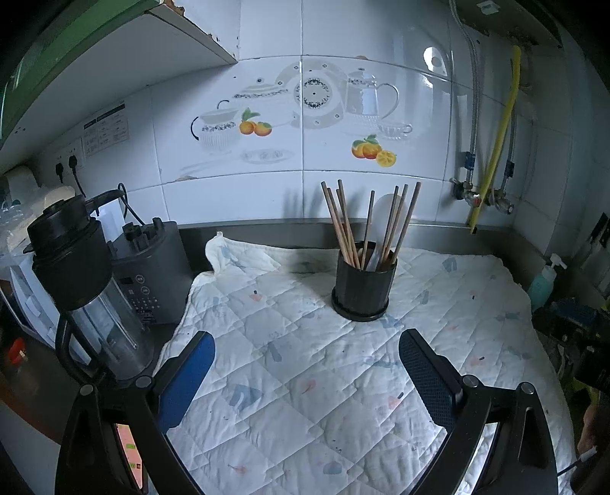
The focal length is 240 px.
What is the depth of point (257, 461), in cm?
20.9
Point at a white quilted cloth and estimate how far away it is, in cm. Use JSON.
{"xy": [308, 401], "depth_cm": 28.6}
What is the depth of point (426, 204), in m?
0.500
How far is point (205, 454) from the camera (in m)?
0.208
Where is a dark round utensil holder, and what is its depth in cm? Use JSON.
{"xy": [361, 294], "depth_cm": 38.3}
